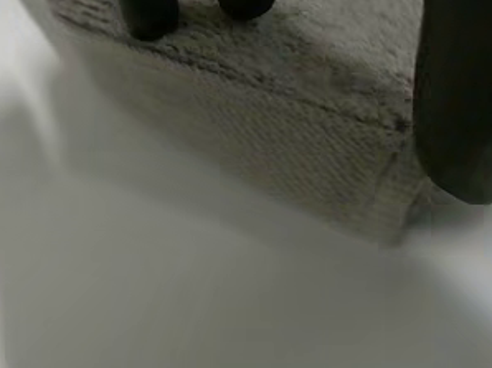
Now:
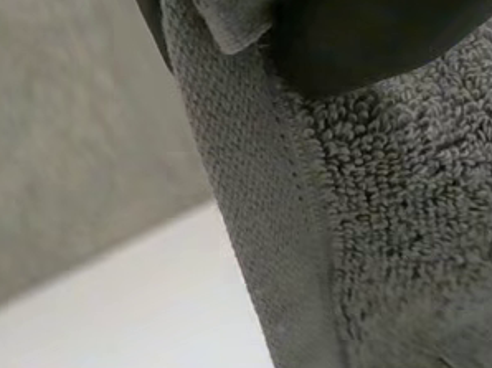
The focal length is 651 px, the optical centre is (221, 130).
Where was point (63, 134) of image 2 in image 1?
out of view
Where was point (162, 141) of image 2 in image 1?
out of view
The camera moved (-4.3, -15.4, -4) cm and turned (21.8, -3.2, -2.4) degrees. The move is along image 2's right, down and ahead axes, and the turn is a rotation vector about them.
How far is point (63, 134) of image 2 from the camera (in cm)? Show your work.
In image 1: out of view, so can't triangulate
Estimated depth ~ 68.6 cm
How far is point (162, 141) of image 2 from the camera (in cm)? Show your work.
In image 1: out of view, so can't triangulate
Estimated depth ~ 73.1 cm
